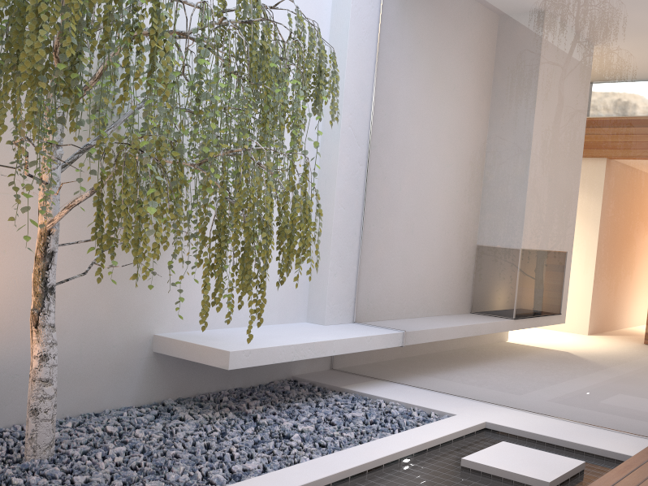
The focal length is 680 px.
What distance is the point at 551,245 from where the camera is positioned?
4.14 metres

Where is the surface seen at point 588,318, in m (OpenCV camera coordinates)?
(1.58, 0.46, 3.93)

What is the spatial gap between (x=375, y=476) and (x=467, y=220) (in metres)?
2.01

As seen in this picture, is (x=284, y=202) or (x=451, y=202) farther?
(x=451, y=202)

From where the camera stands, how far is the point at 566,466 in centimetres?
316

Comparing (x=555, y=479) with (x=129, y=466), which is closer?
(x=555, y=479)

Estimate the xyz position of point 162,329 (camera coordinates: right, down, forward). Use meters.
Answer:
(-0.92, 0.52, 4.48)

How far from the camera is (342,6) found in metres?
5.13

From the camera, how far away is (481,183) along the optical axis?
454 cm

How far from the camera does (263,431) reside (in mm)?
3881

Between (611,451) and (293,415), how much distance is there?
1.88 metres

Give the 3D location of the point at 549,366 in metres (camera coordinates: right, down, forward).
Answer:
(1.39, 0.77, 4.10)

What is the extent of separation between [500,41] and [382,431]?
8.55ft

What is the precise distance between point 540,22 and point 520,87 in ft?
1.38

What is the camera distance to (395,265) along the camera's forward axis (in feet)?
16.6

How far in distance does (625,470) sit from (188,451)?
2077 millimetres

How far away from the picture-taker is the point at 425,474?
3220 millimetres

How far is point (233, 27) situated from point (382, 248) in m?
2.47

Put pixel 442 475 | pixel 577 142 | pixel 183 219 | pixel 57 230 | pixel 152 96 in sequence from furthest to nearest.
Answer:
pixel 577 142
pixel 57 230
pixel 442 475
pixel 183 219
pixel 152 96

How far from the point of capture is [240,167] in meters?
2.90

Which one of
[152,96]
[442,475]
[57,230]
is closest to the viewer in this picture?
[152,96]

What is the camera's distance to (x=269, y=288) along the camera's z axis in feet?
16.4

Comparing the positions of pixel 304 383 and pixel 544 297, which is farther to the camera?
pixel 304 383
